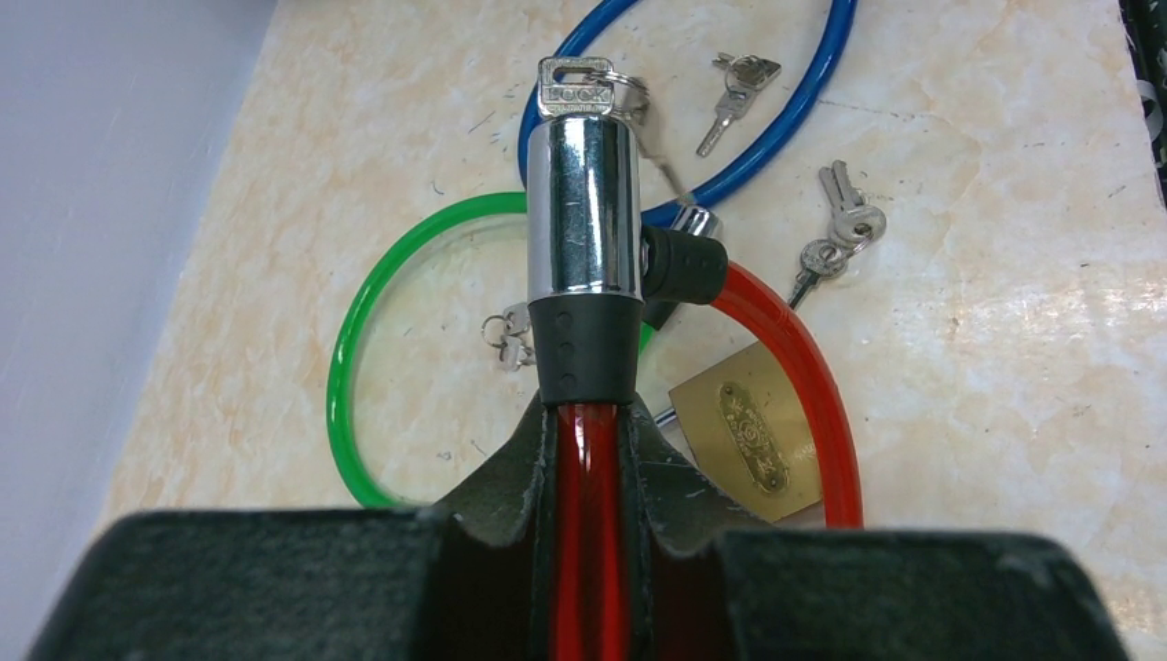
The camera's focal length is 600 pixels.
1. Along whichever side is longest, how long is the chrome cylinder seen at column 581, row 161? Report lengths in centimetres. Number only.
4
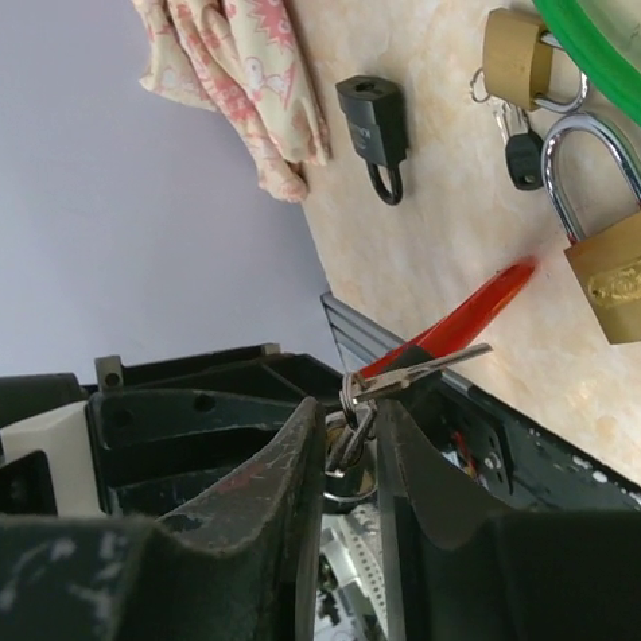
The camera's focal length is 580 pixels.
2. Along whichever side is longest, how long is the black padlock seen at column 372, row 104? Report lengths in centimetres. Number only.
8
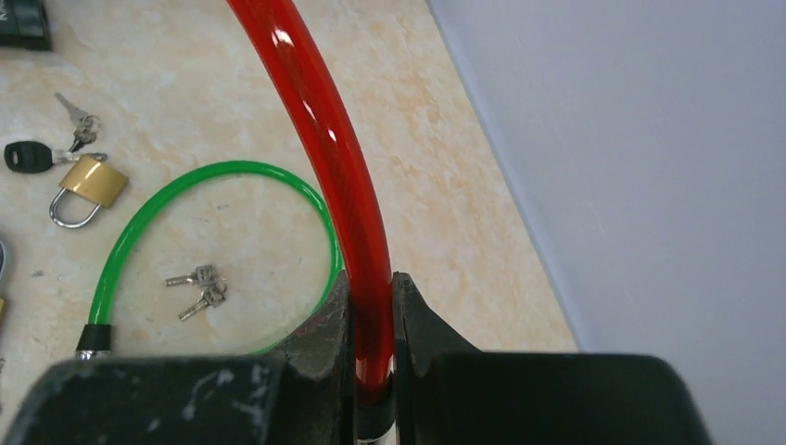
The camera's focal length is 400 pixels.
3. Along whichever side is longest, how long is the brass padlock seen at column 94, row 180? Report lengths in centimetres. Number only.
6
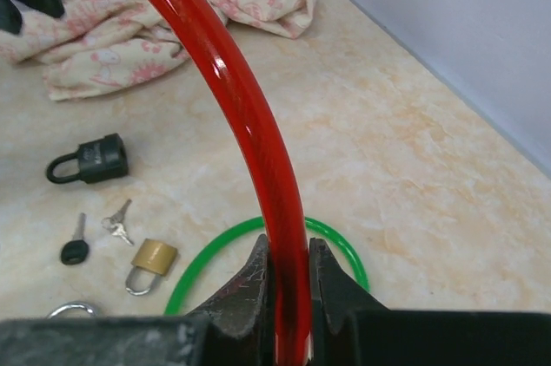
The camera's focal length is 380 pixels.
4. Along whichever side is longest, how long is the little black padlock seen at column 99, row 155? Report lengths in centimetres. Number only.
9
